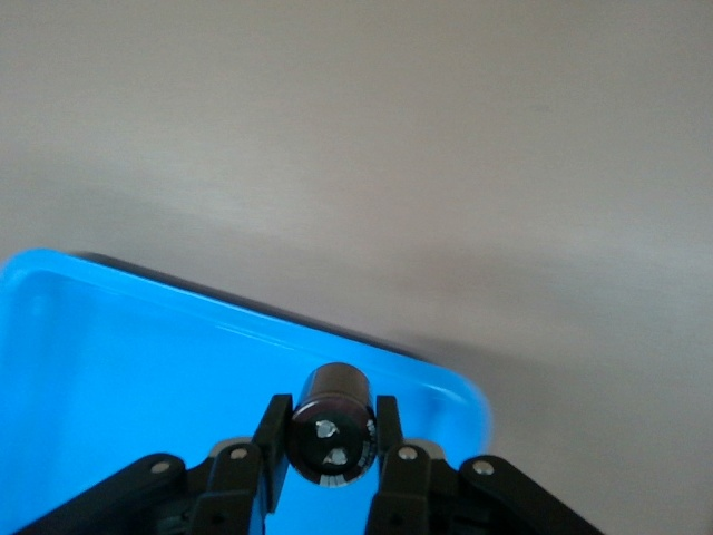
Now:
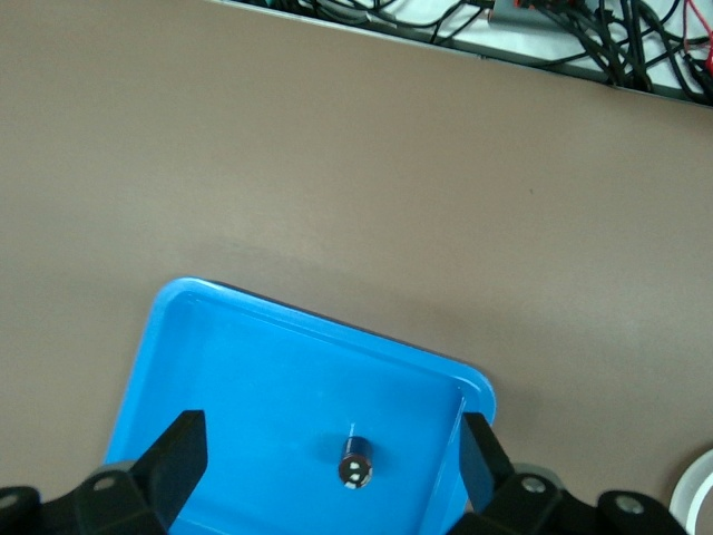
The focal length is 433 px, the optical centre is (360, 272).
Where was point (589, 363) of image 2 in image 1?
[621, 361]
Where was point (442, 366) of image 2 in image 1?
[408, 371]
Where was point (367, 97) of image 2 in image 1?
out of view
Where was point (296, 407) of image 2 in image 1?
[210, 425]
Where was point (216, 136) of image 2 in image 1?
[76, 37]
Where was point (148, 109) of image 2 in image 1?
out of view
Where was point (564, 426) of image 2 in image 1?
[582, 447]
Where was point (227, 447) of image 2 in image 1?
hidden
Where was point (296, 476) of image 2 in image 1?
hidden
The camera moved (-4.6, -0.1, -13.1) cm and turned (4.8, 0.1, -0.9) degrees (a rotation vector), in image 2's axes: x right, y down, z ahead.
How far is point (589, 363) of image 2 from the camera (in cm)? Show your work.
Same point in image 1: (621, 361)
Lens distortion: small
Without the rotation = (621, 361) rotated by (-4.8, -0.1, 0.9) degrees = (624, 404)
Parallax in y = 404 − 363 = 41 px
Pixels from centre = 404 − 272 = 132 px
Depth = (focal length × move down − pixels from centre × move ahead) / parallax = (433 × (-0.1) − 132 × (-13.1)) / 41 = (-43.3 − (-1729.2)) / 41 = 1685.9 / 41 = 41.1 cm
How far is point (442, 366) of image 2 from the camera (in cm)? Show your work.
Same point in image 1: (408, 371)
Lens distortion: small
Without the rotation = (408, 371) rotated by (-4.8, -0.1, 0.9) degrees = (406, 411)
Parallax in y = 411 − 366 = 45 px
Pixels from centre = 411 − 272 = 139 px
Depth = (focal length × move down − pixels from centre × move ahead) / parallax = (433 × (-0.1) − 139 × (-13.1)) / 45 = (-43.3 − (-1820.9)) / 45 = 1777.6 / 45 = 39.5 cm
